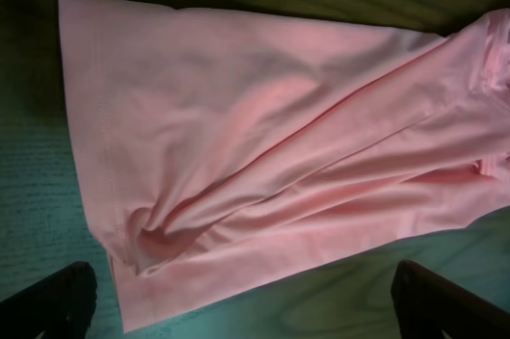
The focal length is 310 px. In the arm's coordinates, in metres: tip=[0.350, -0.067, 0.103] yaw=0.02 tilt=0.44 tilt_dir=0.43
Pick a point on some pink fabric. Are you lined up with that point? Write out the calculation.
Pink fabric: at (290, 141)
Where the gripper would land: (171, 181)
Offset right in the picture ≈ 0.081 m
Offset up in the picture ≈ 0.016 m
Picture right, in the arm's axes = (cos(yaw), sin(yaw)) = (cos(0.02), sin(0.02)) = (1.000, 0.020)
Picture up, in the arm's axes = (-sin(yaw), cos(yaw)) = (-0.020, 1.000)
Move = offset right × picture right + offset up × picture up = 0.081 × (1.000, 0.020) + 0.016 × (-0.020, 1.000) = (0.081, 0.018) m
Target = tip + move = (0.350, -0.067) + (0.081, 0.018) = (0.431, -0.049) m
Length of the move = √(0.081² + 0.018²) = 0.083 m
Lined up (within 0.02 m)? 0.083 ≥ 0.02, so no
